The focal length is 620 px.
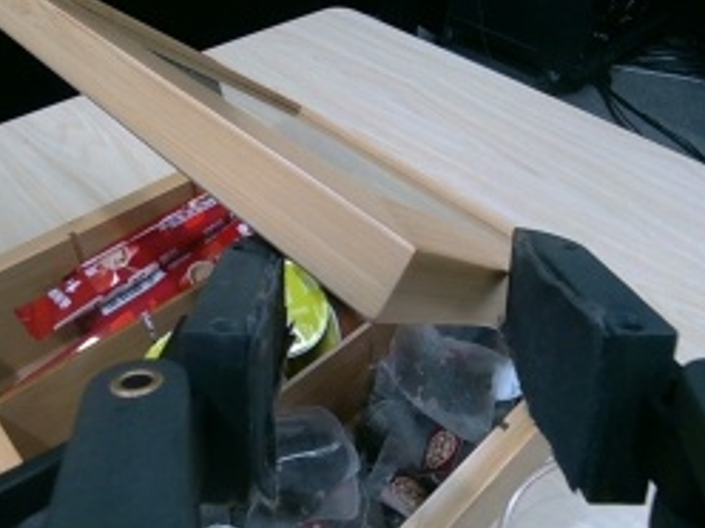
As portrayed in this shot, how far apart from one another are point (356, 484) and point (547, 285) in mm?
165

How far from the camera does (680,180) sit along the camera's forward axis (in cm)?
48.3

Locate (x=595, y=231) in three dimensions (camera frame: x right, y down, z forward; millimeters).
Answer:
(170, -23, 434)

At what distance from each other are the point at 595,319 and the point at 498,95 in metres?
0.528

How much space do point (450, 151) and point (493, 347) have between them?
25.5cm

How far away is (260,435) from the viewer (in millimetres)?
76

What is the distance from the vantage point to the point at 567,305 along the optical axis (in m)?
0.079

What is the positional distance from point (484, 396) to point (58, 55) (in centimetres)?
19.6

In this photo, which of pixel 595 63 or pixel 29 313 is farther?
pixel 595 63

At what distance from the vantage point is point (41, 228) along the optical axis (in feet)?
1.346

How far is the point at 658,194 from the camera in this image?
46.8 centimetres

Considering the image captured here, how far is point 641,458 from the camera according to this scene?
0.074 meters

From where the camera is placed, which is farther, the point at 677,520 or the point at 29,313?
the point at 29,313

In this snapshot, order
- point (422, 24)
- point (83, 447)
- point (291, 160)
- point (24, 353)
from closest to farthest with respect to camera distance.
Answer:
1. point (83, 447)
2. point (291, 160)
3. point (24, 353)
4. point (422, 24)

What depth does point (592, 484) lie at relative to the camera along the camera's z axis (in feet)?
0.249

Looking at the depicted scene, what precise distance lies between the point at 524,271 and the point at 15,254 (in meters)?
0.272

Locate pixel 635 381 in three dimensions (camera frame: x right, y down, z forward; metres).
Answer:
(0.032, 0.013, 0.071)

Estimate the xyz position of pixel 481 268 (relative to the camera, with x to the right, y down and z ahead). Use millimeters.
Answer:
(21, 1, 99)

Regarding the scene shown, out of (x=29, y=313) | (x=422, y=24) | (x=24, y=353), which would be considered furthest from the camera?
(x=422, y=24)

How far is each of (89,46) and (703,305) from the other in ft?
1.264

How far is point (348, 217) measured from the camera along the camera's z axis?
3.42 inches

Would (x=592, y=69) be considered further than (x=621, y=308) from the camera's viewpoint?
Yes

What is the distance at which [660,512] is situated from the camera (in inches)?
2.77
